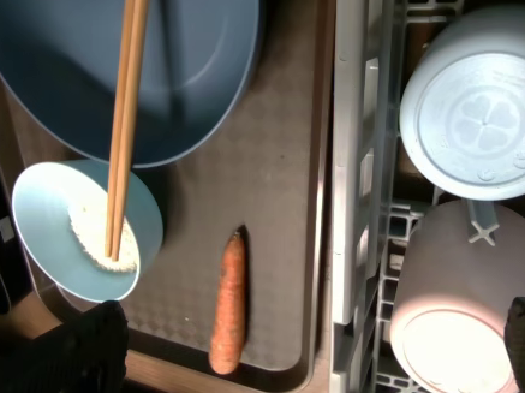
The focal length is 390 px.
Prompt: How far forward, along the gripper's axis, is the carrot at column 227, row 341 from the tips of the jaws? A rough figure will do. Tell me briefly.
Response: 161 mm from the fingertips.

Prompt: Identify whether the brown serving tray at column 248, row 183 is left or right of the gripper in the image. Tell me briefly.
Response: I'm going with left.

Prompt: Work out how much the end effector should move sideways and vertically to point at the carrot at column 227, row 341. A rough figure will do. Tell me briefly.
Response: Move the gripper 65 mm left and 171 mm down.

Prompt: How far should I advance the hand so its fingertips are level with the light blue cup at column 53, row 183? A rough figure will do. Tell me briefly.
Response: Still 203 mm.

